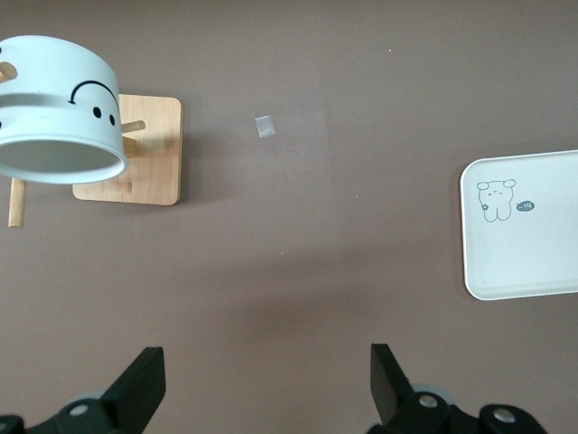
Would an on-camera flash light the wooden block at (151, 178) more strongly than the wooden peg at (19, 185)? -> no
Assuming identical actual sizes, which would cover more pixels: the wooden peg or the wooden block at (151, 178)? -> the wooden peg
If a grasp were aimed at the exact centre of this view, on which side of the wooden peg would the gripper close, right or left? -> right
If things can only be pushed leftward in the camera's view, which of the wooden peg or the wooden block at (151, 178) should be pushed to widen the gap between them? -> the wooden peg
